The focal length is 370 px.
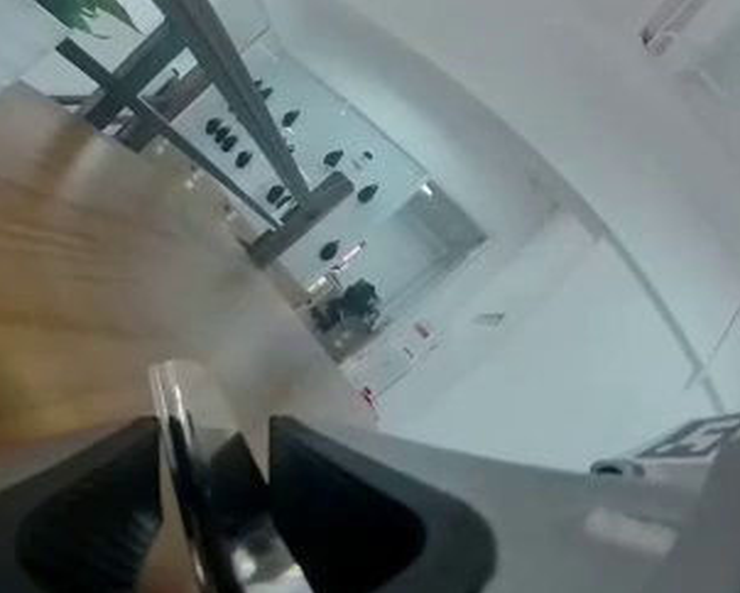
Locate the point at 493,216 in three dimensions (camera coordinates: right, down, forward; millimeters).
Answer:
(1265, -763, 3900)

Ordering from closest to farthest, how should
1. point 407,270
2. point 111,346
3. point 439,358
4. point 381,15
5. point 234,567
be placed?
point 234,567 → point 111,346 → point 381,15 → point 439,358 → point 407,270

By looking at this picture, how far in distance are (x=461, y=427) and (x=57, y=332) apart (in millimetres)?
2144

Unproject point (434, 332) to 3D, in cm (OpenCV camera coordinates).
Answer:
(51.4, 28.1, 314.4)

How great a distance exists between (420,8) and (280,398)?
2.657 m

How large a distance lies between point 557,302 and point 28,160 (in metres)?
2.304

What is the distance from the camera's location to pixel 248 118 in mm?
879

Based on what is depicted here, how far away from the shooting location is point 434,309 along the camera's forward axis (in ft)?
10.670

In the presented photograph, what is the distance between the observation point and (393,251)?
455.7 cm

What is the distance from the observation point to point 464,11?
83.88 inches

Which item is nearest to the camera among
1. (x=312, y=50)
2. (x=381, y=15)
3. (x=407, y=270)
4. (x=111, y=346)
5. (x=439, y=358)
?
(x=111, y=346)

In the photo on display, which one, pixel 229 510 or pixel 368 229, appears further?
pixel 368 229

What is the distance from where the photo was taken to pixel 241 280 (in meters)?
0.534

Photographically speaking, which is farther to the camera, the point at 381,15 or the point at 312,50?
the point at 312,50

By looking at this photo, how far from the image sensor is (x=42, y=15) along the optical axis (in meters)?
0.118

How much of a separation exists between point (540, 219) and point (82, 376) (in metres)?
4.263

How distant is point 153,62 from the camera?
50.1cm

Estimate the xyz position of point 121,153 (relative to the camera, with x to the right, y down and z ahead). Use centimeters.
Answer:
(-33.9, -20.3, 41.5)

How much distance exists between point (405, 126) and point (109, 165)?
3.878 metres

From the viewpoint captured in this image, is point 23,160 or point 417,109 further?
point 417,109

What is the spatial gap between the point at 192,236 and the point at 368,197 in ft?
11.969

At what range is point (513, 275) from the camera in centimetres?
319.1

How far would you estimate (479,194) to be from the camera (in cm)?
387.6
